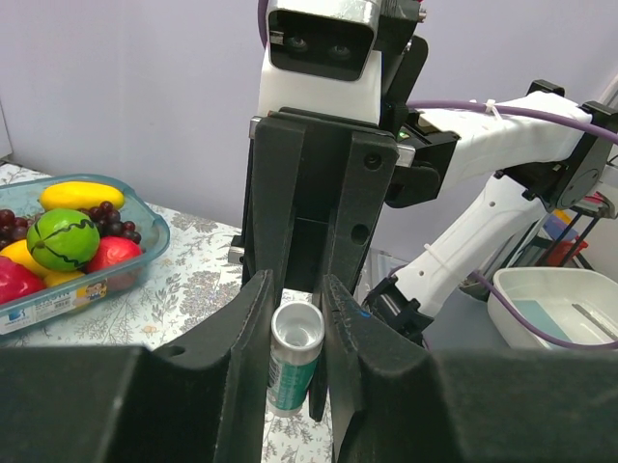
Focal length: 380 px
**What's the range from the camera to the surface at column 401, row 215, in mm? Leave out the unit.**
778

**which is deeper the surface at column 226, row 262 or the surface at column 37, row 388**
surface at column 226, row 262

**For this image, determine the depth of the surface at column 426, row 91. In mm, please. Leave out the unit.**
623

**Straight-line distance, the surface at column 426, row 91 to the surface at column 401, row 215, in mm? Leave out the unit.**
252

**Is the surface at column 134, row 102 nearer to the point the photo was taken from than the surface at column 306, row 413? (yes/no)**
No

**Depth reading at the surface at column 66, row 43, in mm? Leave out the unit.**
654

